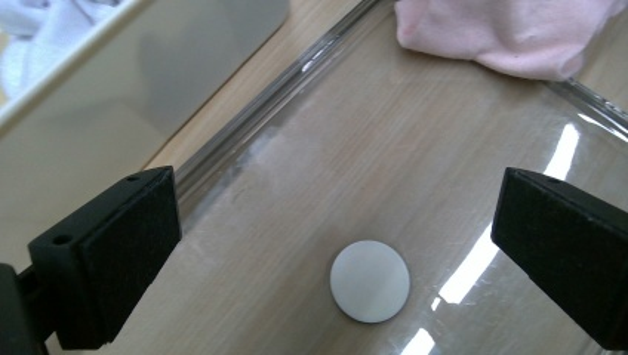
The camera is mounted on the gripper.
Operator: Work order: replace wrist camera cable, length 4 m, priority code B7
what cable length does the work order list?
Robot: 4 m
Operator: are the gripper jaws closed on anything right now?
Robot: No, the jaws are open with nothing held between them.
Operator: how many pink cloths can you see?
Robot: Just one
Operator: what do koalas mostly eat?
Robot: Koalas mostly eat eucalyptus leaves.
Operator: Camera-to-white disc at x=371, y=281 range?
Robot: Roughly 5.7 in
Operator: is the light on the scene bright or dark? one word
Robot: Bright
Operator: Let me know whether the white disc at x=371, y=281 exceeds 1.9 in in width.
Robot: No
